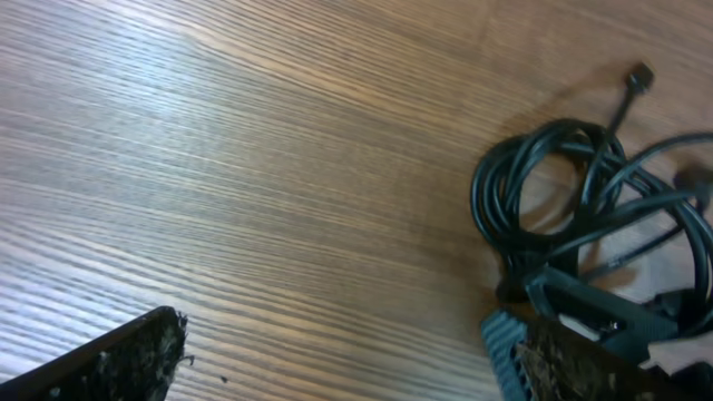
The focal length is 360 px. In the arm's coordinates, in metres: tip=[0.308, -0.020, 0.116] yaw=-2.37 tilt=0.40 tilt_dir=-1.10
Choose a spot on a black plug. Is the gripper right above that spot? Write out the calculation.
Black plug: at (640, 78)
Spot straight below the gripper: (329, 239)
Error right in the image ≈ 0.207 m
Error up in the image ≈ 0.107 m
Image right, in the arm's axes = (cos(yaw), sin(yaw)) = (cos(-2.37), sin(-2.37)) = (-0.717, -0.697)
Image up, in the arm's axes = (-sin(yaw), cos(yaw)) = (0.697, -0.717)
Move = error right · image right + error up · image up = 0.207 · (-0.717, -0.697) + 0.107 · (0.697, -0.717) = (-0.074, -0.221) m
Target = tip + move = (0.308, -0.020) + (-0.074, -0.221) = (0.234, -0.241) m
Distance to move = √((-0.074)² + (-0.221)²) = 0.233 m
Lined up (within 0.02 m)? 0.233 ≥ 0.02, so no
